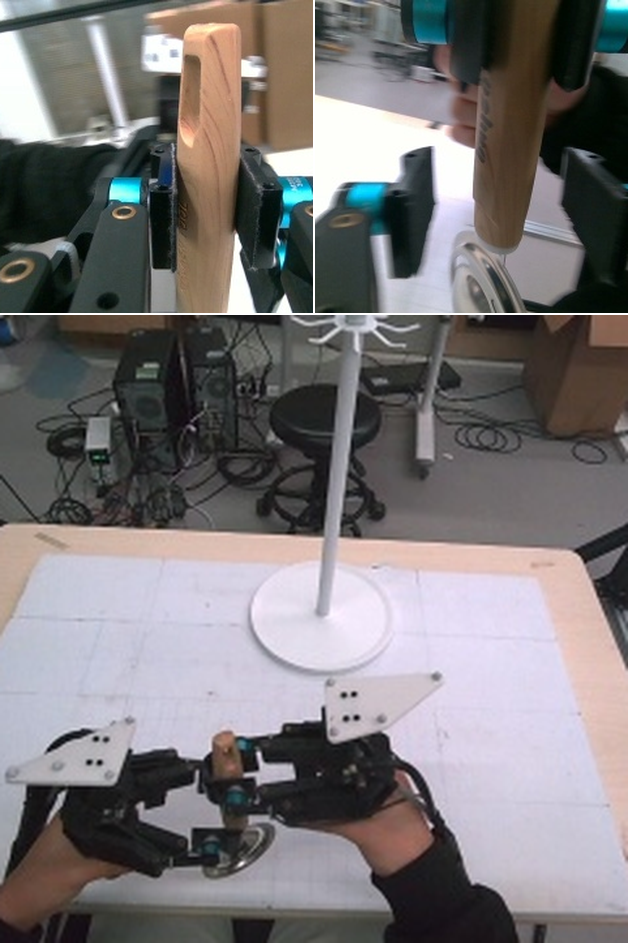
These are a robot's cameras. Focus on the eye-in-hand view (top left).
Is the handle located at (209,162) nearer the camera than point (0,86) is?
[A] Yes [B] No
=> A
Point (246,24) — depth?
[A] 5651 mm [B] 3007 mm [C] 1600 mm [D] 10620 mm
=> C
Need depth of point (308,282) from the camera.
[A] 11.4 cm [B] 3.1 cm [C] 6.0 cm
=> C
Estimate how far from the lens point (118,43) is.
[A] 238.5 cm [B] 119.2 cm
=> A
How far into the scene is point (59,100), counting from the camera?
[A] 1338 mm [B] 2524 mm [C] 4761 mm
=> B
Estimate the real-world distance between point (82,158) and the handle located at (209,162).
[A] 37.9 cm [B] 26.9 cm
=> B
